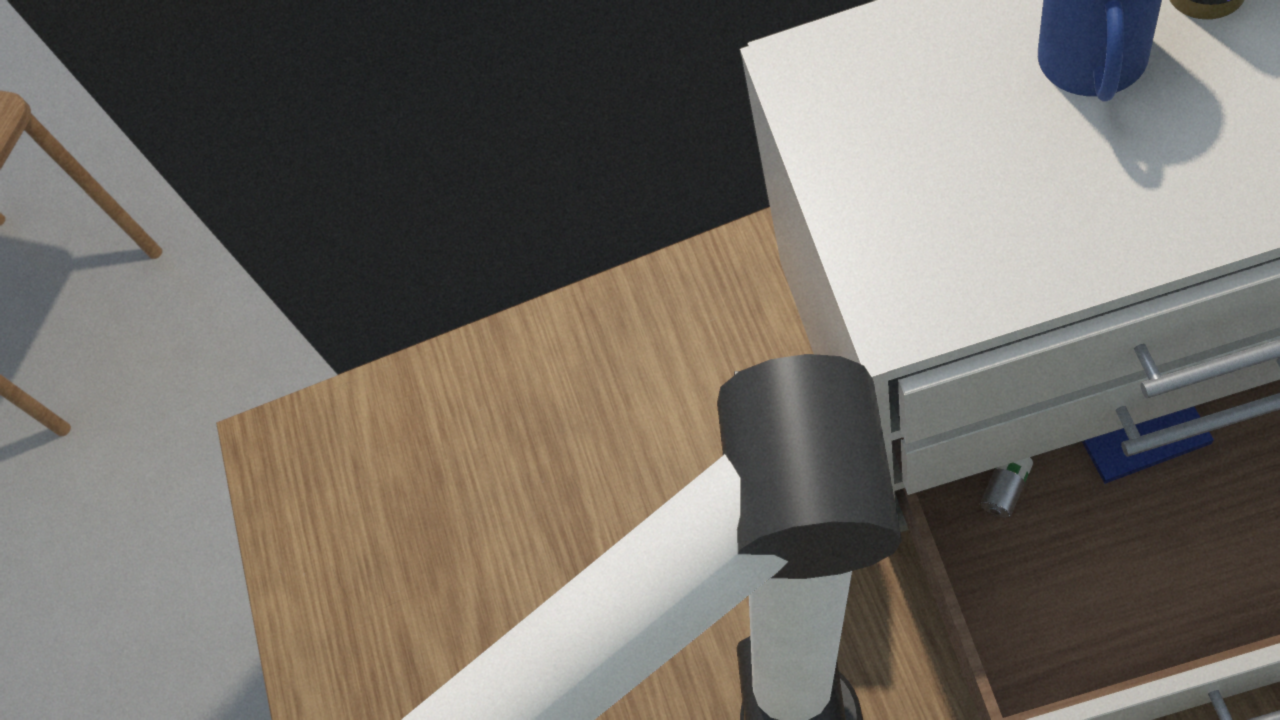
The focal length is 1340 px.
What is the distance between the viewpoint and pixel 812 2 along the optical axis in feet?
5.069

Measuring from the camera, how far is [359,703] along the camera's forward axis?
44.66 inches

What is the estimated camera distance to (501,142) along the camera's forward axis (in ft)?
5.176

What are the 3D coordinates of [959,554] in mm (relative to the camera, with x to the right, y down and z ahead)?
(257, 156, 1078)

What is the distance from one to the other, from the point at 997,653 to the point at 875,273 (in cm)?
34.8

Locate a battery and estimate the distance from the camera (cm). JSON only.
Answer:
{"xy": [1005, 488], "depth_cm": 106.8}

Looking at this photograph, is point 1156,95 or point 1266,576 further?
point 1266,576

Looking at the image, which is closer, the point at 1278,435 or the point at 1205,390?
the point at 1205,390

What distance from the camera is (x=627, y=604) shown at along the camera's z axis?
574 mm

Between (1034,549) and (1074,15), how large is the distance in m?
0.432

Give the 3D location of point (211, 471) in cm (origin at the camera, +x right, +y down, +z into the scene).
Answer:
(-74.6, 19.4, 233.5)

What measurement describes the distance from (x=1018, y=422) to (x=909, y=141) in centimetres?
21.0

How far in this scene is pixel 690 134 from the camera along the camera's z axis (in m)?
1.678

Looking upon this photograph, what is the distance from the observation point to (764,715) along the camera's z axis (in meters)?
0.929

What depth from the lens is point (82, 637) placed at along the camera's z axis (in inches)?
88.10

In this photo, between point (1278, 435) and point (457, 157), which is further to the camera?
point (457, 157)

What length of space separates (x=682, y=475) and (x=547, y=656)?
59.8cm

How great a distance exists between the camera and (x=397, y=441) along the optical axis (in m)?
1.241
